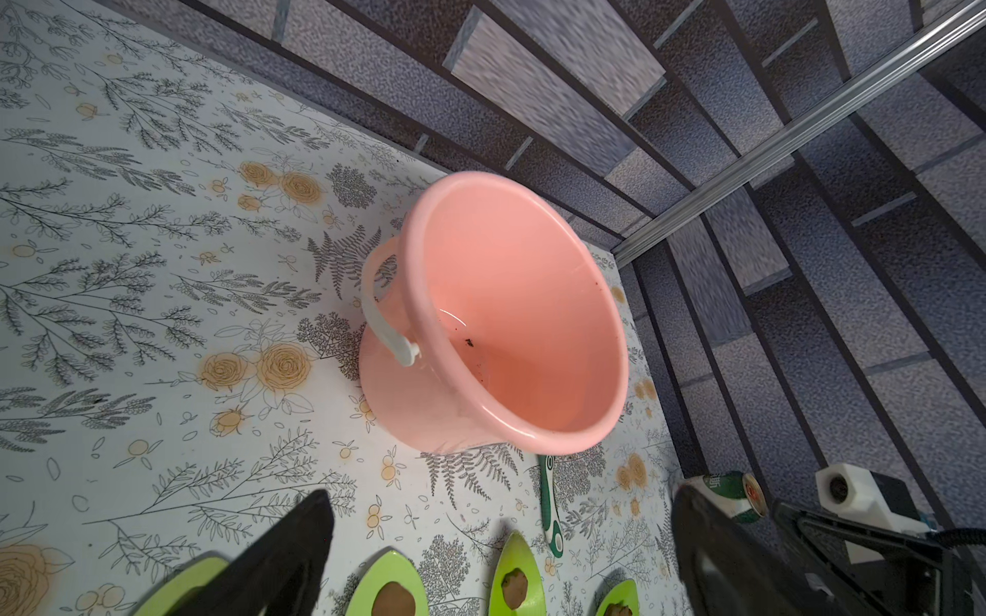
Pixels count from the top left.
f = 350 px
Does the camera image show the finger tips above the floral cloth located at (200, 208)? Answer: No.
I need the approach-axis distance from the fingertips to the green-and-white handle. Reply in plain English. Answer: 229 millimeters.
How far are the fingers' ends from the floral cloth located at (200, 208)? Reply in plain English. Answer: The floral cloth is 371 millimeters away.
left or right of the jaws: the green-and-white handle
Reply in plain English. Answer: I'm going with right.
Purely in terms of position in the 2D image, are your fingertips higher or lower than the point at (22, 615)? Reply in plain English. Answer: In the 2D image, the fingertips appear higher than the point at (22, 615).
